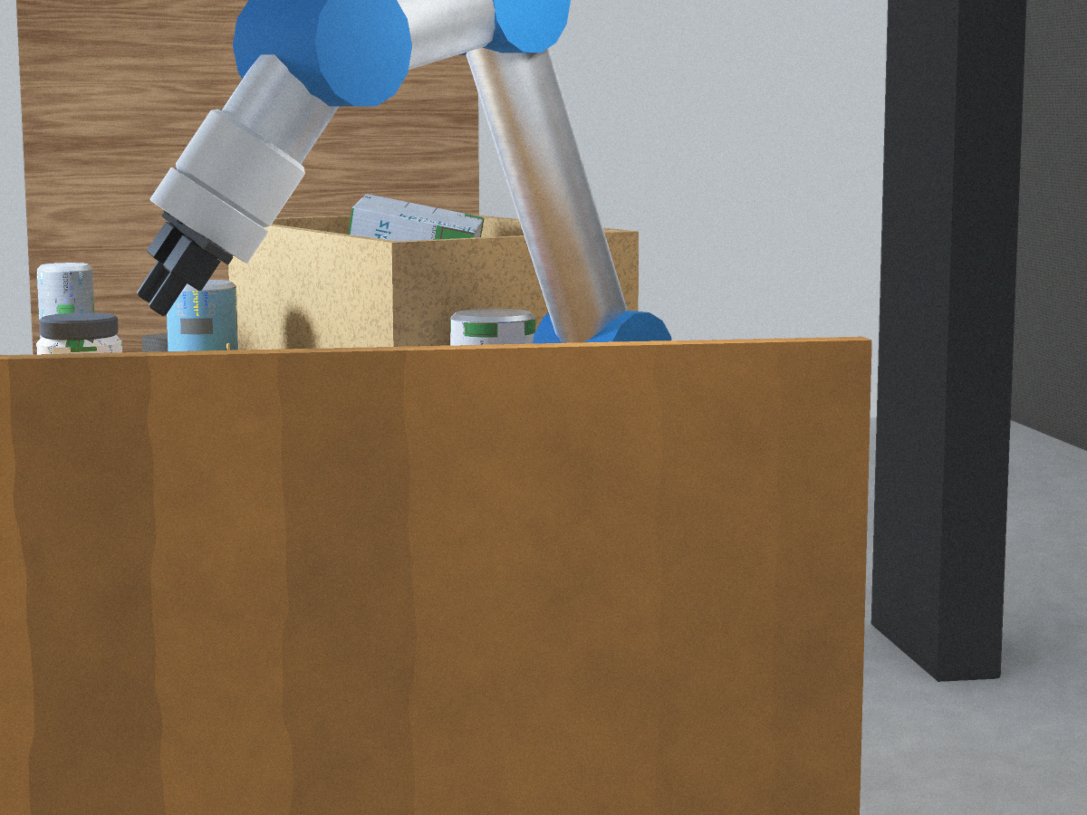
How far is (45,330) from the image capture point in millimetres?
1439

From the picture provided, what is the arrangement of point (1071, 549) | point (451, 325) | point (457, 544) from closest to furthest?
1. point (457, 544)
2. point (451, 325)
3. point (1071, 549)

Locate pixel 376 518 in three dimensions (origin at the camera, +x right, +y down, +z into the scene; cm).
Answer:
(-11.0, 7.3, 122.9)

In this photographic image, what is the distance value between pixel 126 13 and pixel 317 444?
2127mm

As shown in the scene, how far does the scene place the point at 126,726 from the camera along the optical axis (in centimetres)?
122.6

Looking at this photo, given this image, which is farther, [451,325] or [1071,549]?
[1071,549]

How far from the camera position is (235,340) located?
1771mm

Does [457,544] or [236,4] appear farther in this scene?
[236,4]

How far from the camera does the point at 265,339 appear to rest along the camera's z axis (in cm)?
188.1

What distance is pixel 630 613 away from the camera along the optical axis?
126.5 cm

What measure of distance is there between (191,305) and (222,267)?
4.994ft

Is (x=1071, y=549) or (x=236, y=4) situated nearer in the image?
(x=236, y=4)

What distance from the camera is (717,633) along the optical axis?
4.188 ft

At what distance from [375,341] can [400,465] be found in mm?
455

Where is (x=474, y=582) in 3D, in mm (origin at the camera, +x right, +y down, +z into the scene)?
(-46, 117, 1245)

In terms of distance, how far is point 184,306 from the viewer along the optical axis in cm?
174.3

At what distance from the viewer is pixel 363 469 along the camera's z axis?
1.22 meters

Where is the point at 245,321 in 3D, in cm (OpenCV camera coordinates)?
(-30.7, -8.8, 192.2)

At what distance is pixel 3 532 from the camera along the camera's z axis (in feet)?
3.92

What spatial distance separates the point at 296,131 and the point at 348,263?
55.2 centimetres

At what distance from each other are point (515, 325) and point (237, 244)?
46.9 centimetres

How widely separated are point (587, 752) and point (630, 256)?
611mm

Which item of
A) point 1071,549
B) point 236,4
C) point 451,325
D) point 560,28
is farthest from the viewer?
point 1071,549
